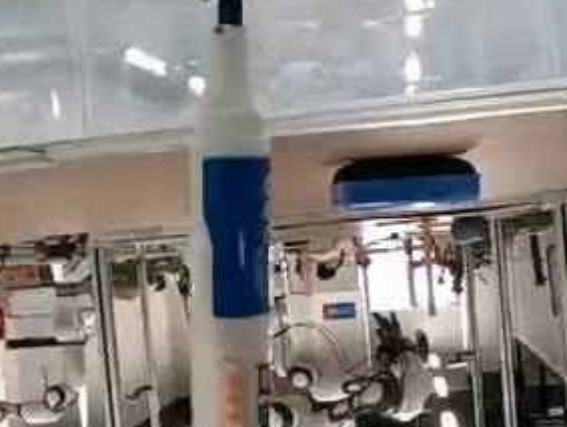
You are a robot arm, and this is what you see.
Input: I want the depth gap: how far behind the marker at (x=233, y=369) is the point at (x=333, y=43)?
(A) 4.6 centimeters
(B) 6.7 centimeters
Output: (B)
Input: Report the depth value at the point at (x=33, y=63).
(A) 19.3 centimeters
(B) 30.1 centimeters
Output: (A)
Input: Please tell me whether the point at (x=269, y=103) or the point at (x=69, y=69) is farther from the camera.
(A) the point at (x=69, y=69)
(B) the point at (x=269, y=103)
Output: (B)
